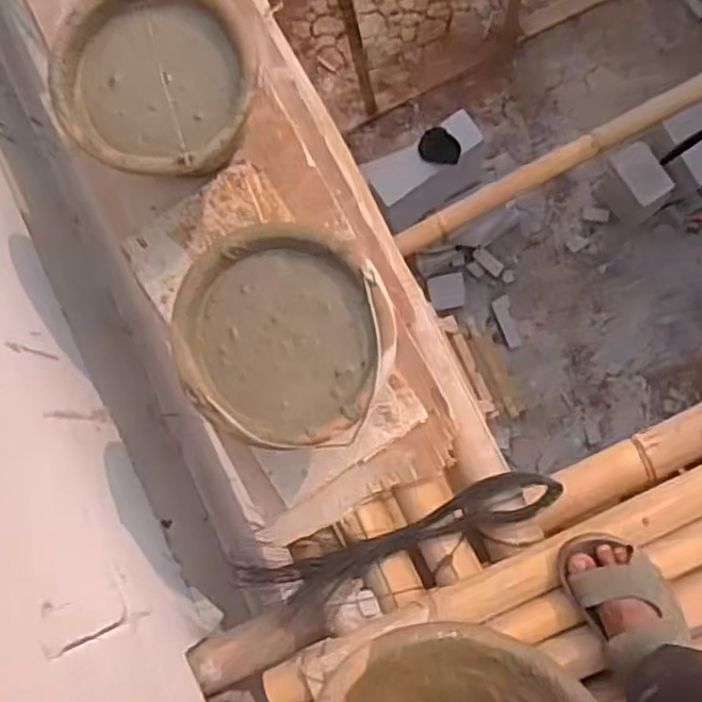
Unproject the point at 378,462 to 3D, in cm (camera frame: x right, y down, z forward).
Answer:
(3.8, 15.2, 100.5)

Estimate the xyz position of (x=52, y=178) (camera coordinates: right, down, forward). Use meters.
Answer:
(-0.550, -0.316, 1.449)

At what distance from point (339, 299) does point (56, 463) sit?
1.366 ft

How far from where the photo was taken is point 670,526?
0.909 m

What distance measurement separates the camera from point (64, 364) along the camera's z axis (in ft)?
3.717

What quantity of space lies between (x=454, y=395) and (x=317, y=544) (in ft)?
0.903

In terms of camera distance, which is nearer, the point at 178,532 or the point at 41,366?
the point at 41,366

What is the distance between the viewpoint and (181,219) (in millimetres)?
1067

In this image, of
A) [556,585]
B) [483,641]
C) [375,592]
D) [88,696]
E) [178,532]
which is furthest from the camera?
[178,532]

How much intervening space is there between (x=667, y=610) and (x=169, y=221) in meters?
0.816

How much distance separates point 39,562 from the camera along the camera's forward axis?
824 mm

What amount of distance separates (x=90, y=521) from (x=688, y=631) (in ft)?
2.460

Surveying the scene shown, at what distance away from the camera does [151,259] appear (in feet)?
3.477

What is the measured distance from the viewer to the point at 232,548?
137.7 centimetres

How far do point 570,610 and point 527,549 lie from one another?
3.69 inches

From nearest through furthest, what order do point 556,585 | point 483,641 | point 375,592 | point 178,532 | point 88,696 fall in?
1. point 483,641
2. point 88,696
3. point 556,585
4. point 375,592
5. point 178,532

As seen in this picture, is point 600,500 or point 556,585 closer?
point 556,585

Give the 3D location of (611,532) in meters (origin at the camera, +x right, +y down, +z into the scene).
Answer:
(0.326, 0.226, 0.915)

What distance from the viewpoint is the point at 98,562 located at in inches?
36.82

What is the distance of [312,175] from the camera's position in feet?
3.559

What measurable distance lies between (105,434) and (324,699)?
0.661 m

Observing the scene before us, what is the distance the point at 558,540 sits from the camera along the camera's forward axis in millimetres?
934

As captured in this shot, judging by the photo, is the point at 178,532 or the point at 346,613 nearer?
the point at 346,613
